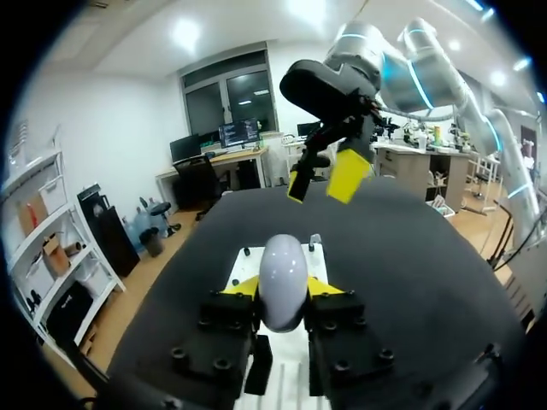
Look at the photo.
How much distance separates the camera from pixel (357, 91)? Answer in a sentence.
Pixel (357, 91) lies at roughly 139 millimeters from the camera.
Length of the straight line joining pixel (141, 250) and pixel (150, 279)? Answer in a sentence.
A string stretched from pixel (141, 250) to pixel (150, 279) would measure 638 millimeters.
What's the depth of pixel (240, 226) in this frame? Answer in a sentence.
The estimated depth of pixel (240, 226) from the camera is 447 millimeters.
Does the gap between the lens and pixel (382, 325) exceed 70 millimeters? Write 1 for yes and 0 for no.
1
